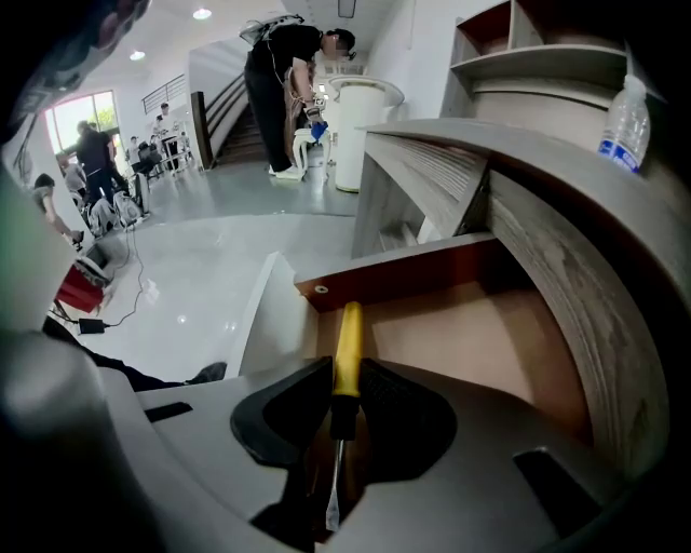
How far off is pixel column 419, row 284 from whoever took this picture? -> Estimated at 143 mm.
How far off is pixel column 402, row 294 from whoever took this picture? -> Estimated at 153 mm.
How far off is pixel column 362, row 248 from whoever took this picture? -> Estimated at 921 mm.
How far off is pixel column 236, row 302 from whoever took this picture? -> Estimated at 721 mm.
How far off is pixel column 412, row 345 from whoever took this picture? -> Estimated at 130 mm.
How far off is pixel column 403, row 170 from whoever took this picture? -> Estimated at 221 mm.
